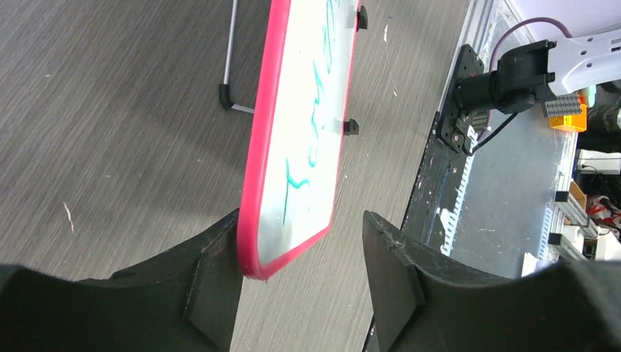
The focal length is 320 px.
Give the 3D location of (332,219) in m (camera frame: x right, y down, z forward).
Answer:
(0.029, 0.053, 0.402)

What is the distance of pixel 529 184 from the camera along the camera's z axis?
28.24 inches

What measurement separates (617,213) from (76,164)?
161.18 inches

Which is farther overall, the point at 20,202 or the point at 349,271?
the point at 349,271

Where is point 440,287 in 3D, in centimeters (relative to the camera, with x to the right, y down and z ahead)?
(2.5, 2.1, 6.1)

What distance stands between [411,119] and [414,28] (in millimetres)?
148

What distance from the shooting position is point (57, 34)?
0.823ft

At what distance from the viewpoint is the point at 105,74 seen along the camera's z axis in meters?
0.269

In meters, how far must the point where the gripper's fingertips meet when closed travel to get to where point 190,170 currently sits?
0.196

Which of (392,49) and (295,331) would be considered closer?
(295,331)

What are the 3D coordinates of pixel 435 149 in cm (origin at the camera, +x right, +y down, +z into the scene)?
(20.7, -4.6, 52.2)

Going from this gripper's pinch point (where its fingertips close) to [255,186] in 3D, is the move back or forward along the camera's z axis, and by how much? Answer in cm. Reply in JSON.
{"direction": "back", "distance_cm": 4.0}

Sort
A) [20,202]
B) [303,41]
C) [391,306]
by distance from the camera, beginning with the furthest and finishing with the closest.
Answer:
[20,202] > [303,41] > [391,306]

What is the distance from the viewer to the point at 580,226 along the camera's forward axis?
85.0 centimetres

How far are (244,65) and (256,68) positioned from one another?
0.014 metres

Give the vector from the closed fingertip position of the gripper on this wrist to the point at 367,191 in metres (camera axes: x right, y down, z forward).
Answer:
(0.081, 0.000, 0.287)

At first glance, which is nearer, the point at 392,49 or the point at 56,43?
the point at 56,43

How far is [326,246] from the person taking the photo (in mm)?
396

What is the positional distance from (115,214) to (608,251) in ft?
3.962

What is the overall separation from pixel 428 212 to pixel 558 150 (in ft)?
1.865

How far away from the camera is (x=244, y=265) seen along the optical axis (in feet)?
0.361

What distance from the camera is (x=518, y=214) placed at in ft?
2.242

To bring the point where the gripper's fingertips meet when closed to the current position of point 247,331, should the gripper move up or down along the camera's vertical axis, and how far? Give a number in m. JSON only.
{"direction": "down", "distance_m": 0.146}

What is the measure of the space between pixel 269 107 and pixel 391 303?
77 mm

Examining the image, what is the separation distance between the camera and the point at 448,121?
20.94 inches

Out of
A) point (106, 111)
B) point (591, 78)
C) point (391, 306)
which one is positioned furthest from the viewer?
point (591, 78)

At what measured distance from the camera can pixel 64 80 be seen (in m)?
0.253
